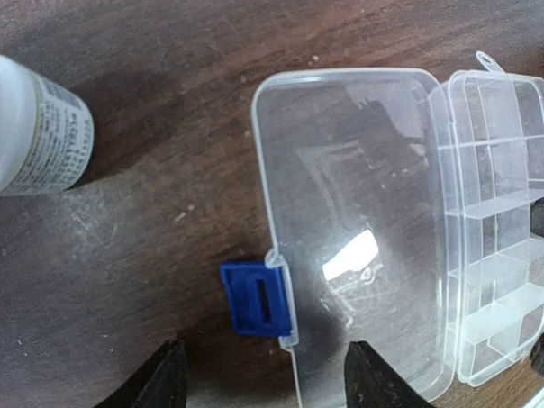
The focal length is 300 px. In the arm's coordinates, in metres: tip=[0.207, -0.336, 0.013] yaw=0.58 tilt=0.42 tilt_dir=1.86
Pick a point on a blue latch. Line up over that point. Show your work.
Blue latch: at (254, 285)
Where the gripper would land: (265, 350)
Offset right in the picture: about -0.004 m
Offset up in the picture: about 0.027 m
Picture right, in the arm's axes = (cos(yaw), sin(yaw)) = (cos(0.58), sin(0.58)) = (0.836, 0.548)
Picture up, in the arm's axes = (-sin(yaw), cos(yaw)) = (-0.548, 0.836)
Move = offset right * picture right + offset up * picture up = -0.004 * (0.836, 0.548) + 0.027 * (-0.548, 0.836) = (-0.018, 0.020) m
Target = tip + move = (0.207, -0.336) + (-0.018, 0.020) = (0.189, -0.316) m
Length of the move = sqrt((-0.018)^2 + 0.020^2) = 0.027 m
Already lined up (within 0.02 m)? 0.027 >= 0.02, so no
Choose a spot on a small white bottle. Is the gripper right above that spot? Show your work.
Small white bottle: at (31, 128)
Where the gripper would land: (265, 350)
Offset right in the picture: about -0.057 m
Offset up in the picture: about 0.070 m
Picture right, in the arm's axes = (cos(yaw), sin(yaw)) = (cos(0.58), sin(0.58)) = (0.836, 0.548)
Picture up, in the arm's axes = (-sin(yaw), cos(yaw)) = (-0.548, 0.836)
Move = offset right * picture right + offset up * picture up = -0.057 * (0.836, 0.548) + 0.070 * (-0.548, 0.836) = (-0.086, 0.027) m
Target = tip + move = (0.207, -0.336) + (-0.086, 0.027) = (0.121, -0.309) m
Length of the move = sqrt((-0.086)^2 + 0.027^2) = 0.090 m
Lined up (within 0.02 m)? 0.090 >= 0.02, so no
